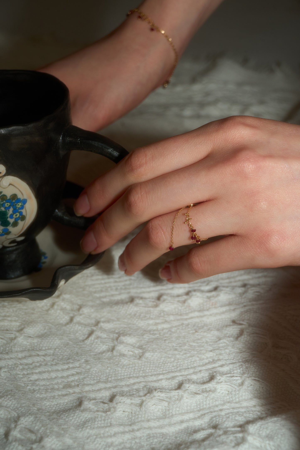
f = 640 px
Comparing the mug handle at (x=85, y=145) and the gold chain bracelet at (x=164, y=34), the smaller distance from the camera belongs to the mug handle.
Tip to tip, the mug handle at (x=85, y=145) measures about 4.3 centimetres.
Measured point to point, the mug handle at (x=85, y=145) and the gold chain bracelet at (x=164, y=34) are 15.2 centimetres apart.
